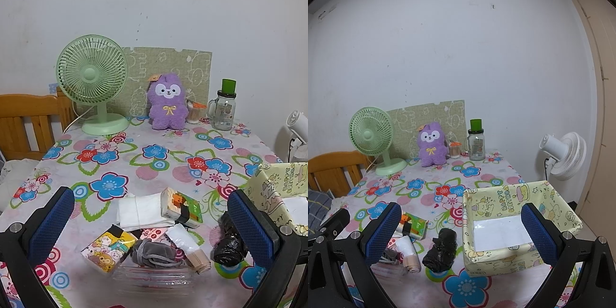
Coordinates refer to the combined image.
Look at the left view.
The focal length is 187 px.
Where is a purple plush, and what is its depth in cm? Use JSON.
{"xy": [167, 102], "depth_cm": 64.1}
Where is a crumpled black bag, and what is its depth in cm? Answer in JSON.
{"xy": [230, 245], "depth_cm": 22.2}
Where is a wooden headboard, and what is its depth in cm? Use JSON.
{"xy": [6, 117], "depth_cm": 72.0}
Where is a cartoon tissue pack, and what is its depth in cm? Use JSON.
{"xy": [108, 250], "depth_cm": 22.1}
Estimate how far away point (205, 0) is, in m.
0.584
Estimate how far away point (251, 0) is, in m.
0.567
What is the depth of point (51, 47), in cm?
64.1
